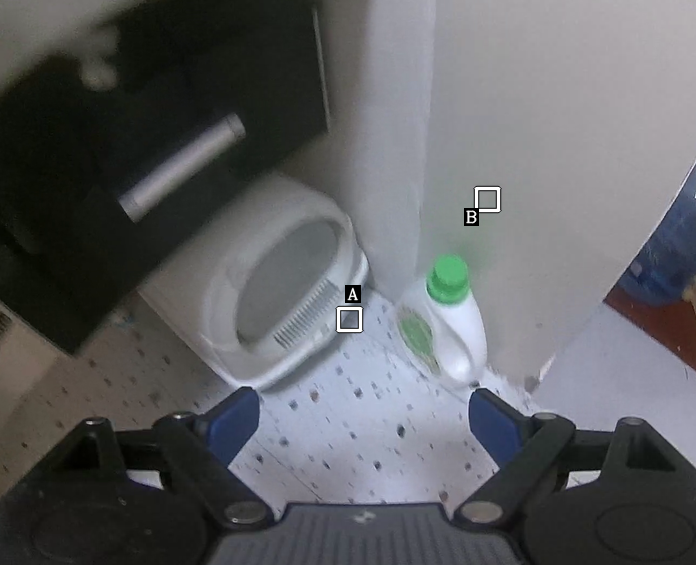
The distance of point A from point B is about 0.421 m.
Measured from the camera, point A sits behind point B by 0.346 m.
